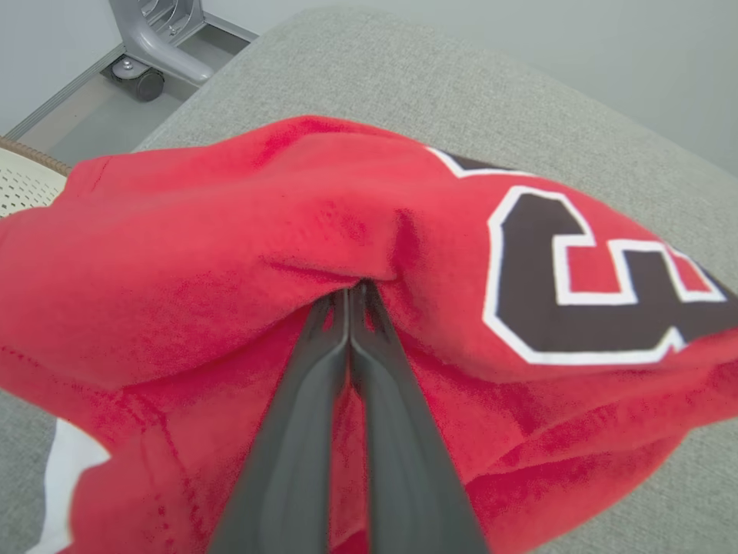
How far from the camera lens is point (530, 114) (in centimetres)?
19.5

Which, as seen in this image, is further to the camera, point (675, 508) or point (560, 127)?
point (560, 127)

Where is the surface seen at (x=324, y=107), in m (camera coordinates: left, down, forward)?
(0.021, -0.078, 0.171)

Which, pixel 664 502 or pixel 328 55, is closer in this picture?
pixel 664 502

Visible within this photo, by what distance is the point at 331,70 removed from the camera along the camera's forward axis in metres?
0.18

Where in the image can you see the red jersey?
(191, 254)

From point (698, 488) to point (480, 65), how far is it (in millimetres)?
208

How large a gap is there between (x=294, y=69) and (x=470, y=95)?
0.09 metres

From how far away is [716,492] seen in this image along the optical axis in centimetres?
13.7

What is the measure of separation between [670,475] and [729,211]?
0.462 feet

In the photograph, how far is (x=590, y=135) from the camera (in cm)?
19.7

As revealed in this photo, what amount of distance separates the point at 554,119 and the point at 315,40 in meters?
0.13

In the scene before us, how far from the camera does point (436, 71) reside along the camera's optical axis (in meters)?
0.20

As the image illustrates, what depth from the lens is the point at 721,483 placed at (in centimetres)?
13.9

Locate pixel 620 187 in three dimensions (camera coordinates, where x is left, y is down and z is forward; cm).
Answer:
(-11.9, -4.3, 18.6)

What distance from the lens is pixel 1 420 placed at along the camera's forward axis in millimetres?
105

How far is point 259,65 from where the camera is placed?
0.18m
